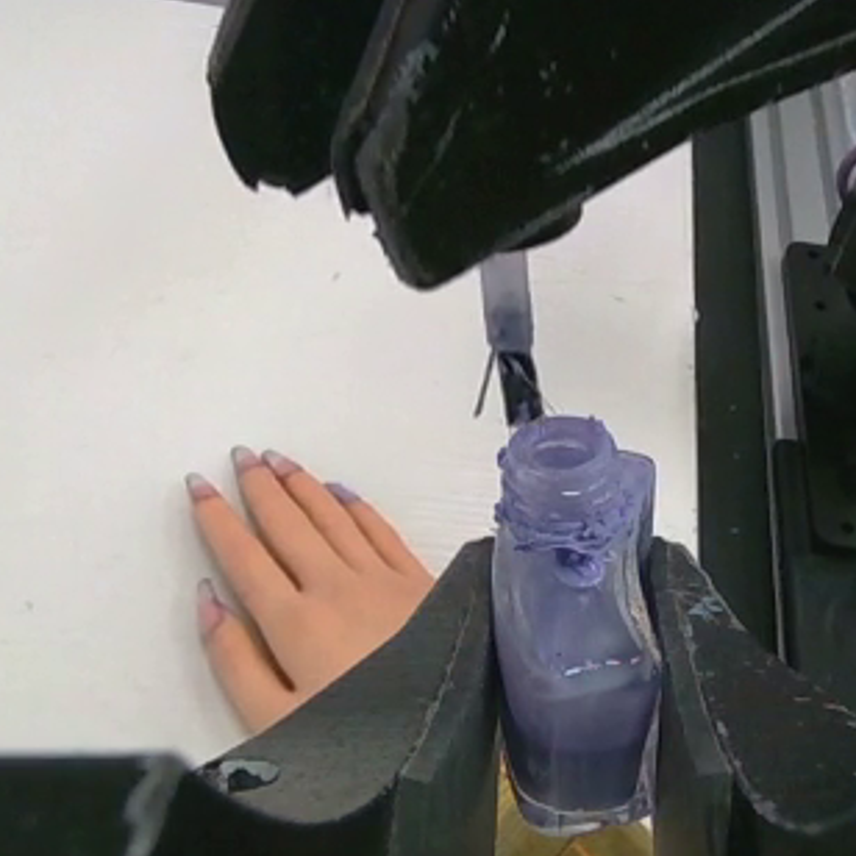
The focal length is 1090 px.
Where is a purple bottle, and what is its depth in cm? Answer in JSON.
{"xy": [579, 668], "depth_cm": 11.6}
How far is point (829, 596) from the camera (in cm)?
45.9
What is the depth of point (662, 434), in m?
0.506
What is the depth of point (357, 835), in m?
0.062
